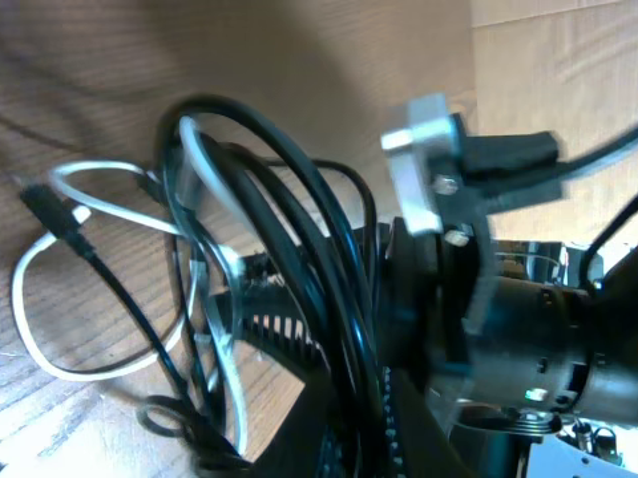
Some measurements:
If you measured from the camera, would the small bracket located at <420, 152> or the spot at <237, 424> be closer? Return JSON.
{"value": "small bracket located at <420, 152>"}
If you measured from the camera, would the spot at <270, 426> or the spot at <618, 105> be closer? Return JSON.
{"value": "spot at <270, 426>"}
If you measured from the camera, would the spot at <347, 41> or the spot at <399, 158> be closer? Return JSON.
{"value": "spot at <399, 158>"}
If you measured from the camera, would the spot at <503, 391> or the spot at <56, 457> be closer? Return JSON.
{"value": "spot at <503, 391>"}
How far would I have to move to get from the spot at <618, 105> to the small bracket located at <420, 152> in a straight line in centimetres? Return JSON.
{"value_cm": 73.8}
